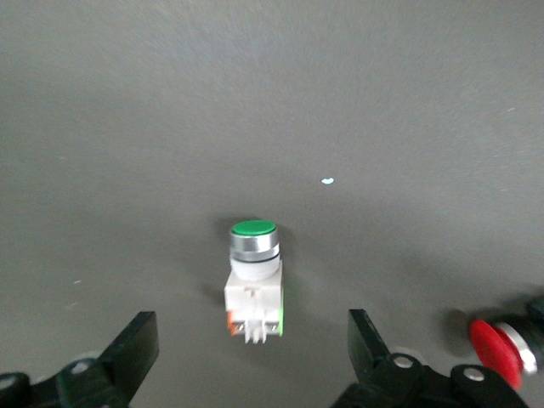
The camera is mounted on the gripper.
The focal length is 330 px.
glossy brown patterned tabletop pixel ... no glossy brown patterned tabletop in view
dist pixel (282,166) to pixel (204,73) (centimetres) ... 6.7
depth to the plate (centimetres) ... no plate in this image
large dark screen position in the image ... not found
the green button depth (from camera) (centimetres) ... 17.9
